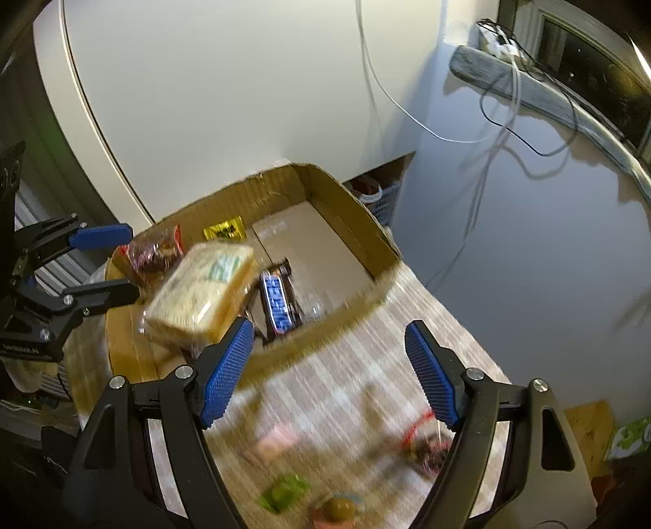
Operator: Range to the pink packet at (276, 440)?
Robot: 0.164 meters
Operator: Range to the cardboard box at (346, 195)?
Robot: 0.235 meters
Operator: Range to the yellow sachet at (223, 233)?
Robot: 0.266 meters
Operator: Range to the cloth at (346, 391)?
Robot: 0.192 meters
Operator: Range to the red-edged bag at (427, 444)?
Robot: 0.144 meters
Operator: Range to the wrapped bread pack at (203, 285)?
Robot: 0.197 meters
Operator: Check which of the spot at (239, 235) and the spot at (383, 376) is farther from the camera.
Robot: the spot at (239, 235)
Operator: Tell me which of the spot at (271, 51) and the spot at (183, 323) is more distant from the lens.
Robot: the spot at (271, 51)
